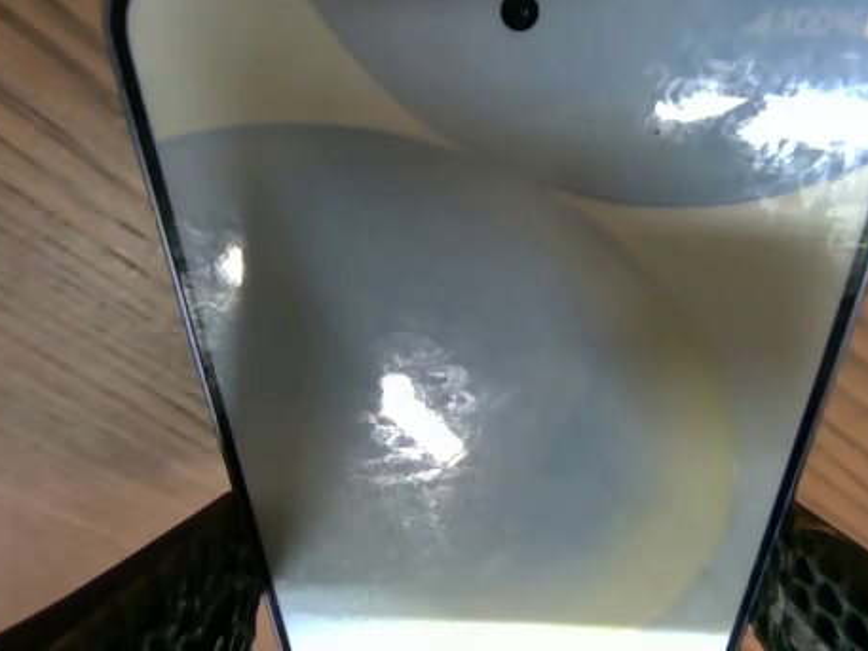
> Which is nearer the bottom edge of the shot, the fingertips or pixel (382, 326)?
The fingertips.
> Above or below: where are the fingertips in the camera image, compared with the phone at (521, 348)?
Below.
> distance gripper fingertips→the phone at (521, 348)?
4.0cm.
